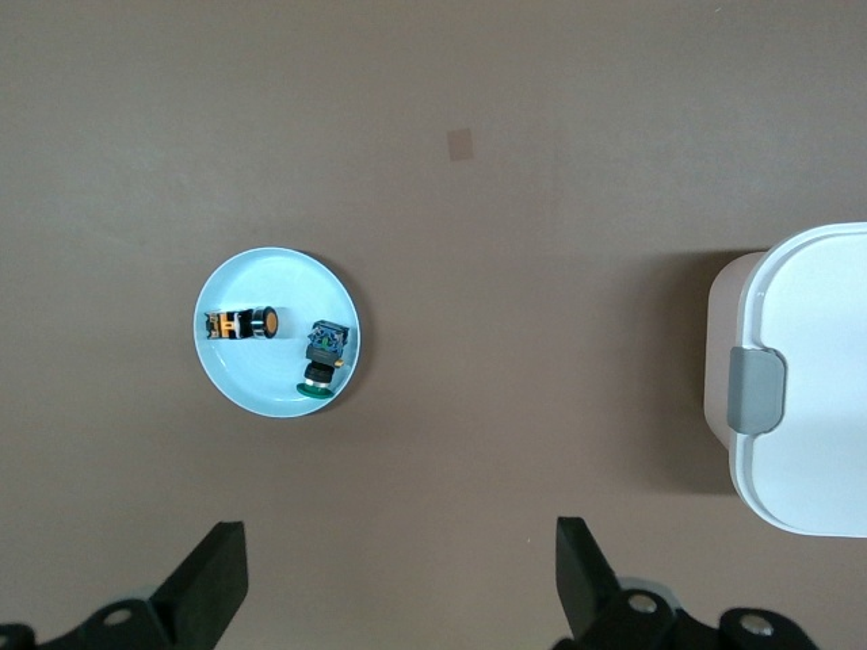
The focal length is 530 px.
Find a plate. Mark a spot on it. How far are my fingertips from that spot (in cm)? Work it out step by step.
Where the fingertips would meet: pixel (404, 529), depth ≈ 16.4 cm
Plate: pixel (258, 373), depth ≈ 58.6 cm
Forward = object depth − fingertip depth = 58.6 − 16.4 = 42.2 cm
Right of the fingertips ≈ -19.0 cm
Down from the fingertips ≈ -1.5 cm
Straight-line distance = √(forward² + right² + down²) = √(42.2² + (-19.0)² + (-1.5)²) = 46.3 cm
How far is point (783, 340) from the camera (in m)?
0.38
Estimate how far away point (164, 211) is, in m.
0.57
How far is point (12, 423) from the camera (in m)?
0.63
